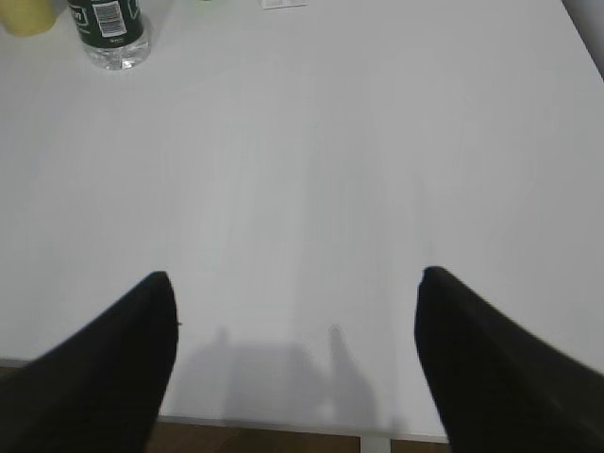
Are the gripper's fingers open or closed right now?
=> The gripper is open, with a wide gap between its two fingers.
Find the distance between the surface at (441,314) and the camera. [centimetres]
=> ~10.3 centimetres
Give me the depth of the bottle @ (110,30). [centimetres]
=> ~39.1 centimetres
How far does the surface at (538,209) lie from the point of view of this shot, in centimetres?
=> ~34.1 centimetres
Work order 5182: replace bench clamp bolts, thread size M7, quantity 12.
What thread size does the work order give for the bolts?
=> The work order gives a thread size of M7.
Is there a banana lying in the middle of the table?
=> No, there isn't.
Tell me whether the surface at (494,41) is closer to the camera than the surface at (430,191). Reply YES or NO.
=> NO
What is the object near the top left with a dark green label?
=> It looks like the lower part of a clear bottle with a dark green label.
